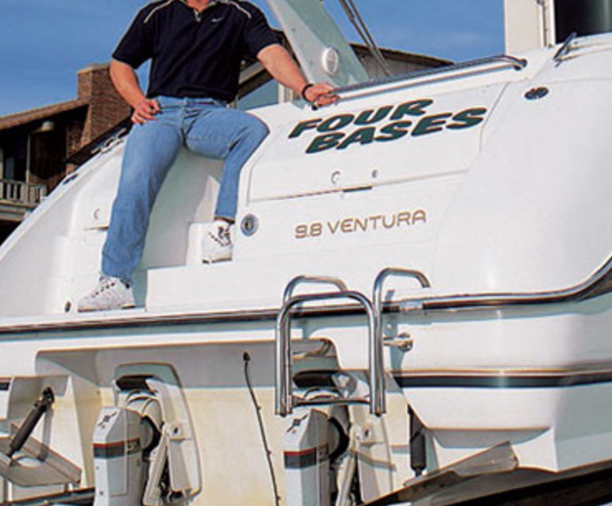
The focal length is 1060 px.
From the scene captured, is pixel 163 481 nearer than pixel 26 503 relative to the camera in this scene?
Yes

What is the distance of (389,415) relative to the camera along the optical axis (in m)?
3.37

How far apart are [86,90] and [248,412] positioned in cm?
2848

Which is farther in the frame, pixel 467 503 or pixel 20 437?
pixel 20 437

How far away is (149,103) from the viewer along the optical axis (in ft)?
14.6

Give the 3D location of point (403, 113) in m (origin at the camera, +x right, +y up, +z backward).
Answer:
(0.36, 0.51, -3.89)

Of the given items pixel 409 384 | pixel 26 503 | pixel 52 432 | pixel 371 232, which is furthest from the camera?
pixel 26 503

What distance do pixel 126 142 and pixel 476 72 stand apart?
148cm

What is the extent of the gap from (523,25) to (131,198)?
2024 cm

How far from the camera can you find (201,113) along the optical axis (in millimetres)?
4445

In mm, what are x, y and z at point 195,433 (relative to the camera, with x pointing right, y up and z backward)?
(-408, -669, -3999)

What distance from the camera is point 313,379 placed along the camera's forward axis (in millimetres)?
3390

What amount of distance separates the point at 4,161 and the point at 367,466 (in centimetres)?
3091

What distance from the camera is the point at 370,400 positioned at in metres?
3.04

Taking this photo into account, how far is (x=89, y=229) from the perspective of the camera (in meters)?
4.60

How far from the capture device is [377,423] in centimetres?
341

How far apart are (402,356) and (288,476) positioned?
587 mm

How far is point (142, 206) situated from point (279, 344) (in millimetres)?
1249

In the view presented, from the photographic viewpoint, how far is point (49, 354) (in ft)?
13.5

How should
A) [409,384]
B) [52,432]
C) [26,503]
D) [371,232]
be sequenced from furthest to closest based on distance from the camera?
[26,503] > [52,432] > [371,232] > [409,384]

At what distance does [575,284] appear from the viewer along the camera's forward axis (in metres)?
2.87

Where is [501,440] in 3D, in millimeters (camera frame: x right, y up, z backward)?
(543, -524, -2942)

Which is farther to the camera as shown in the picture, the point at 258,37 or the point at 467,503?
the point at 258,37
